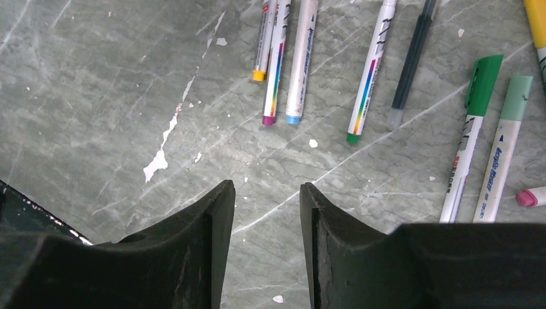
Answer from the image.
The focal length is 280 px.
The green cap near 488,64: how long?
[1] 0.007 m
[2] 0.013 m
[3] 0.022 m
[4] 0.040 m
4
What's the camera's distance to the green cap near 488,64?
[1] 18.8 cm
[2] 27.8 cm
1
